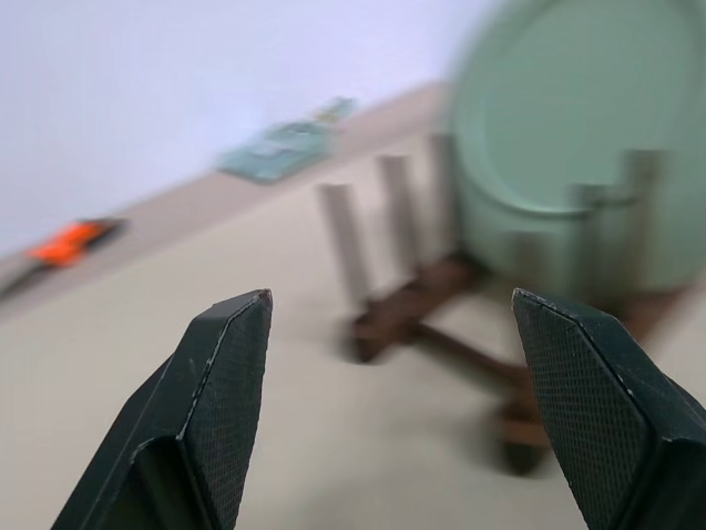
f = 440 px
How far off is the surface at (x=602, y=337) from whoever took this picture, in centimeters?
The camera is 7.3 centimeters from the surface at (x=602, y=337).
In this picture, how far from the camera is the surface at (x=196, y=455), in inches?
The camera is 2.4 inches from the surface at (x=196, y=455).
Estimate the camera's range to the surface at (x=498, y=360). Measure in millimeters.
206 millimeters, roughly.
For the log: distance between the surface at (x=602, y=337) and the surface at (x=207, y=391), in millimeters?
roughly 64 millimeters
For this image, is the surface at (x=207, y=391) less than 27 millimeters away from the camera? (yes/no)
No
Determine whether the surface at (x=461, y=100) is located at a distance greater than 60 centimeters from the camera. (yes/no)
No
